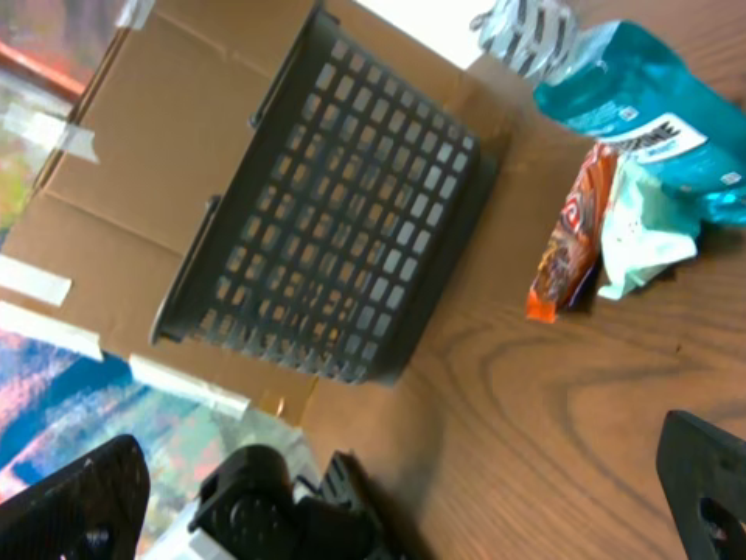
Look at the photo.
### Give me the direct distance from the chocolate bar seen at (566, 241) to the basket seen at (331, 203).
Roughly 26.9 cm

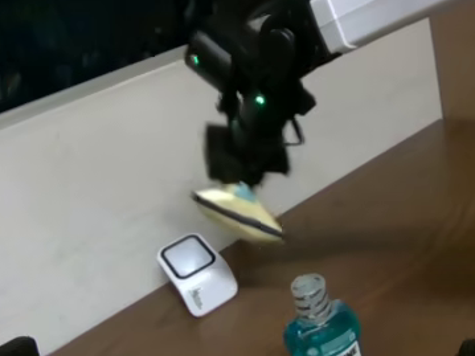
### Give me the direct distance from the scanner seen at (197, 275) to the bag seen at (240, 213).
Roughly 19.4 cm

